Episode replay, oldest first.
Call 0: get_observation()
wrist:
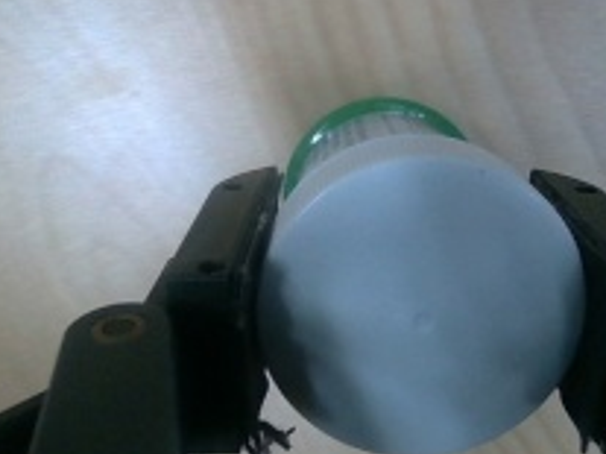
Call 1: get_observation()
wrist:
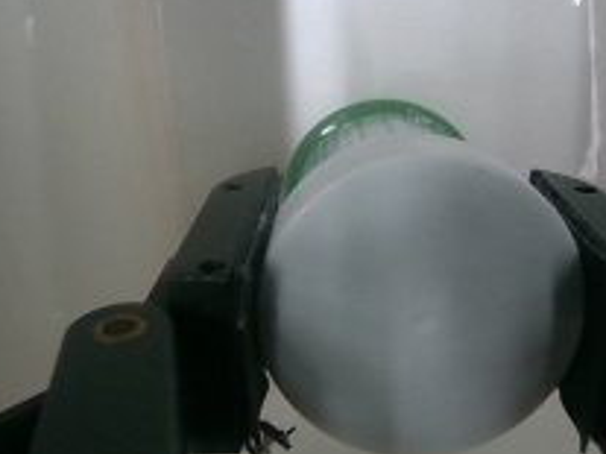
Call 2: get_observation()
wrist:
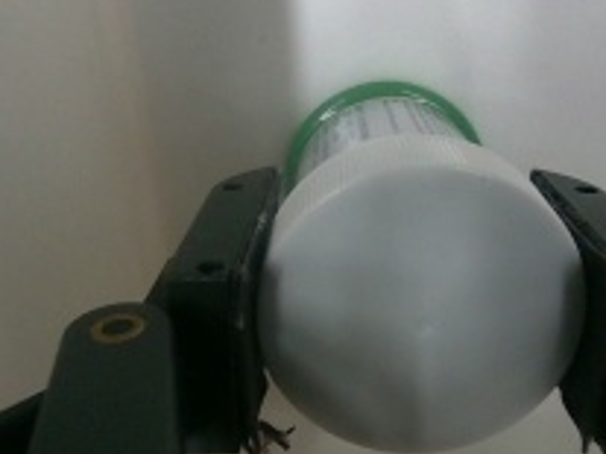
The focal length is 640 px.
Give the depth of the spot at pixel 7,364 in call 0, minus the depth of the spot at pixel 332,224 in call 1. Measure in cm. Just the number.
8
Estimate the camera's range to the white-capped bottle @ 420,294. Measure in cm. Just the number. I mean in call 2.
8
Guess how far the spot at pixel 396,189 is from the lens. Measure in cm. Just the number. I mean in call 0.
7
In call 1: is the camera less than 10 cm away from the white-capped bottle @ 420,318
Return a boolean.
True
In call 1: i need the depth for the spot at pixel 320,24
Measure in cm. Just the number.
16
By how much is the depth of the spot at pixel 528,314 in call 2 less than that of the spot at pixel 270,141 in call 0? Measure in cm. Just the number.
7
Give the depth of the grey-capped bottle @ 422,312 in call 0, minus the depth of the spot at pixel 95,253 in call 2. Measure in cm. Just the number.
-7
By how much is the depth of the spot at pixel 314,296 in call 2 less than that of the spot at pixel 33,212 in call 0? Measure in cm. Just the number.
7
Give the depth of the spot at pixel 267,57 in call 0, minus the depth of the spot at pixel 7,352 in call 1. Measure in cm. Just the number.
-6
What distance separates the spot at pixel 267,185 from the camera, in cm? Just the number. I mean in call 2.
10
